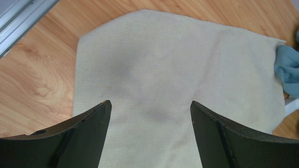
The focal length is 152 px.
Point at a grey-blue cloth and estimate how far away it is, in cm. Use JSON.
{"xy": [287, 68], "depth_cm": 37.2}
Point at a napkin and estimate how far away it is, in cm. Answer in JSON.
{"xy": [168, 66], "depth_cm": 29.2}
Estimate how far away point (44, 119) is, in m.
0.229
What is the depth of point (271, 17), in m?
0.382
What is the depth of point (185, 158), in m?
0.313
